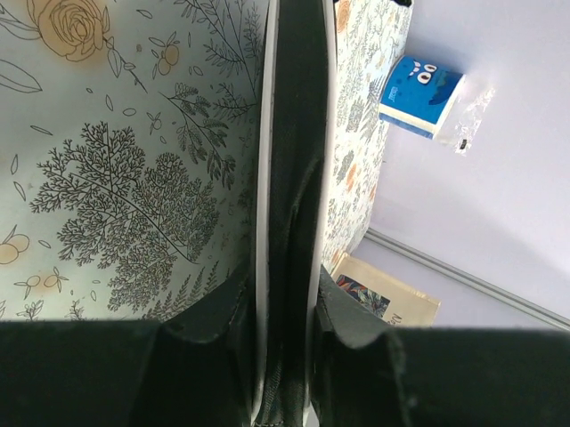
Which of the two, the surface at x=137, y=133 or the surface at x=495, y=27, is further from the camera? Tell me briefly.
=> The surface at x=495, y=27, it's more distant.
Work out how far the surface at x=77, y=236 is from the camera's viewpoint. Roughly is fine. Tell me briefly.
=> Roughly 7 inches from the viewpoint.
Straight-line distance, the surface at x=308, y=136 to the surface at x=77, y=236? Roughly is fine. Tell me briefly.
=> It's about 6 inches.
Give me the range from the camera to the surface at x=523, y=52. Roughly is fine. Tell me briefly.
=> 19 inches, roughly.
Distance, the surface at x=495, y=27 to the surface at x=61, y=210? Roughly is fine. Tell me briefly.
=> Roughly 23 inches.
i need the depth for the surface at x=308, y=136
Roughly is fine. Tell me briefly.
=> The camera is 4 inches from the surface at x=308, y=136.
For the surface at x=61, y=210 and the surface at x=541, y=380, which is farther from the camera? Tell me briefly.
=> The surface at x=61, y=210.
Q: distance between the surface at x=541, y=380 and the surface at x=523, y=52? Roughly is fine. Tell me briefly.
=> Just about 24 inches.
